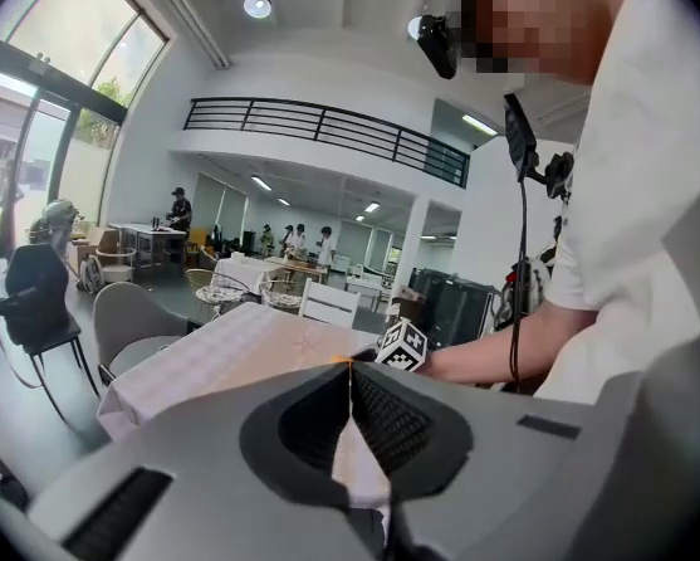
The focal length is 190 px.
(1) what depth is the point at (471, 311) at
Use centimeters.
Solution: In this image, the depth of the point at (471, 311) is roughly 187.7 cm.
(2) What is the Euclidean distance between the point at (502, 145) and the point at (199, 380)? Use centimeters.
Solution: A straight line from the point at (502, 145) to the point at (199, 380) would be 417.0 cm long.
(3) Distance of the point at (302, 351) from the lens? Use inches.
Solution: Measured from the camera, the point at (302, 351) is 25.2 in away.
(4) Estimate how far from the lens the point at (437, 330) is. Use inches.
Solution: In camera coordinates, the point at (437, 330) has a depth of 87.0 in.
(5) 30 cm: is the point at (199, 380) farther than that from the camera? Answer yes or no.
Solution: yes
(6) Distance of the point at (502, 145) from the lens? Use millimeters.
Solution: Along the camera's viewing axis, the point at (502, 145) is 2169 mm out.
